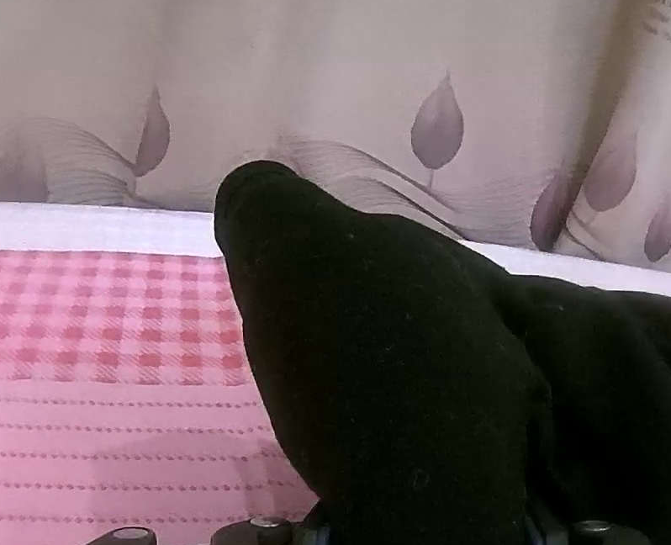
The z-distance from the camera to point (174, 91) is 49.6 cm.
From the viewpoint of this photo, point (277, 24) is 49.2 cm away.
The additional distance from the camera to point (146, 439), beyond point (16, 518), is 6.7 cm.
